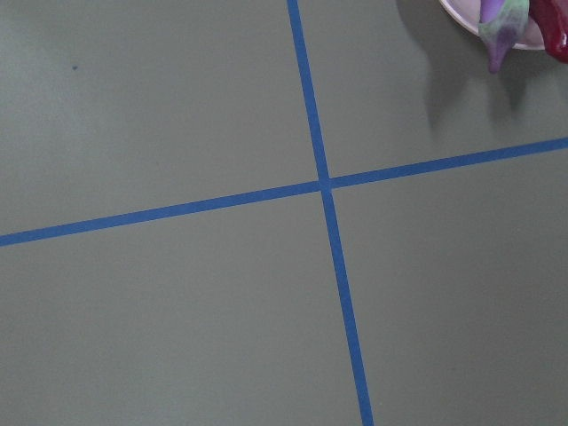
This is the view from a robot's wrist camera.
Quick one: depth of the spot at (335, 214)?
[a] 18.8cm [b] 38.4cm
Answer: b
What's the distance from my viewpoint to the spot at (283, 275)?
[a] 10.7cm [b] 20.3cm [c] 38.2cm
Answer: c
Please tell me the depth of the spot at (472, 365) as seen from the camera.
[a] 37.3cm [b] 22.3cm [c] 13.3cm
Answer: a
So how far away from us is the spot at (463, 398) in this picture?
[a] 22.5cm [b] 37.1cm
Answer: b
